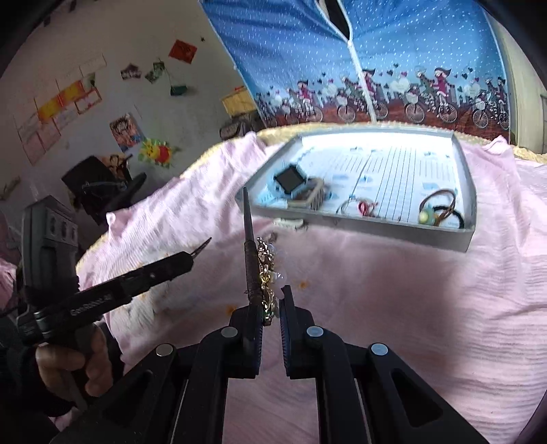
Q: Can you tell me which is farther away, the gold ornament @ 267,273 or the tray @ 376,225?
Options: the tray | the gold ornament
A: the tray
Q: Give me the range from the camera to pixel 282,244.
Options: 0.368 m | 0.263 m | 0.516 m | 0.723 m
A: 0.263 m
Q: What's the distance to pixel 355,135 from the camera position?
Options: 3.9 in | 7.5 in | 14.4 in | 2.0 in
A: 14.4 in
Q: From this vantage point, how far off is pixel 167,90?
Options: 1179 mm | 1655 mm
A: 1655 mm
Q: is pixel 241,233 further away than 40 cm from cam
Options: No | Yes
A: No
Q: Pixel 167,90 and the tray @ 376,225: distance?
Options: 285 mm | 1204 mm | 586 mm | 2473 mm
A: 2473 mm
